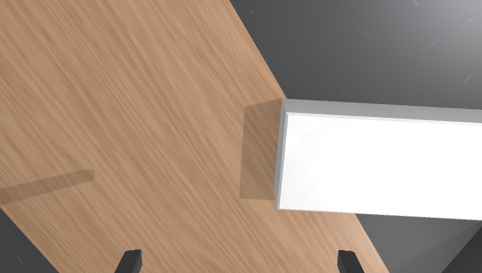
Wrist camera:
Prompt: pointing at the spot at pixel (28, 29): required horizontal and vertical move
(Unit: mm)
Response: 124 millimetres to the left, then 59 millimetres up

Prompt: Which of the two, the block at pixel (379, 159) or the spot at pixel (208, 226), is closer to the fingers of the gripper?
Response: the block at pixel (379, 159)

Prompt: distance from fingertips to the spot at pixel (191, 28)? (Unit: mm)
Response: 154 millimetres

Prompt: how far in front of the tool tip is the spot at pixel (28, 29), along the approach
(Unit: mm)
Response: 141 millimetres

